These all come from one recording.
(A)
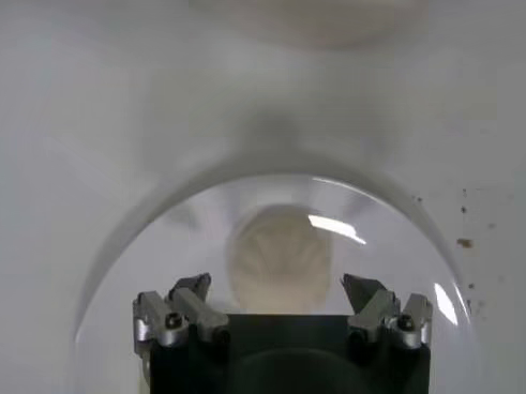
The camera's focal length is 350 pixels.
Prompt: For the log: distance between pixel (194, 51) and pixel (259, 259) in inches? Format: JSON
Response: {"result_in": 7}

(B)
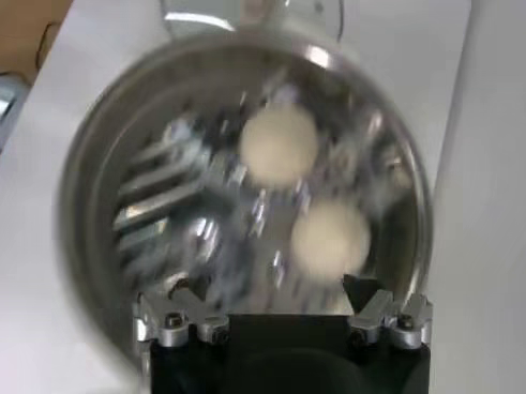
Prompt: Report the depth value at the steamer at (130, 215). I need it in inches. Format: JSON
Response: {"result_in": 12}

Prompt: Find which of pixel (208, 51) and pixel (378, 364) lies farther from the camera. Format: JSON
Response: {"result": "pixel (208, 51)"}

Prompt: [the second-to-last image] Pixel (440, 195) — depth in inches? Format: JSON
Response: {"result_in": 12}

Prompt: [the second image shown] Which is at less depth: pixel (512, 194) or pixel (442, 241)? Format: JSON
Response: {"result": "pixel (512, 194)"}

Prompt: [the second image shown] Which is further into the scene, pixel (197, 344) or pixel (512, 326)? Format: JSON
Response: {"result": "pixel (512, 326)"}

